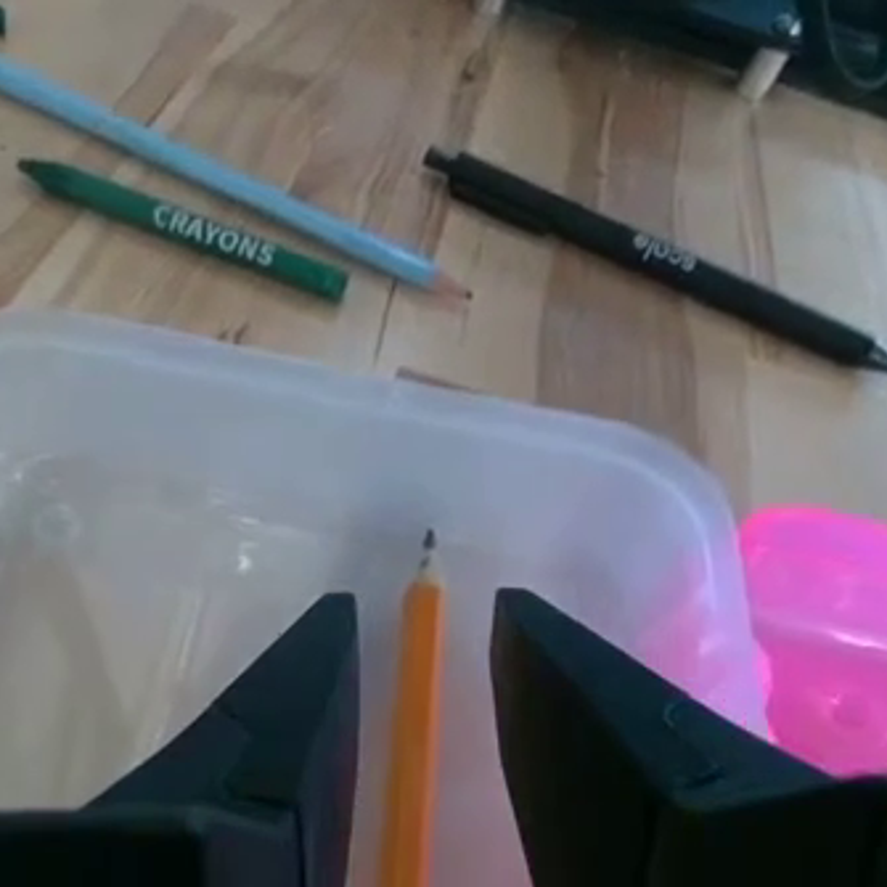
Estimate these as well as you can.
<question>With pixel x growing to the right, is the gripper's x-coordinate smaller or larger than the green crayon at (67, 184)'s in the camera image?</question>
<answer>Larger</answer>
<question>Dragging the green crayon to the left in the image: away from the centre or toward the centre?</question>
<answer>Away from the centre</answer>
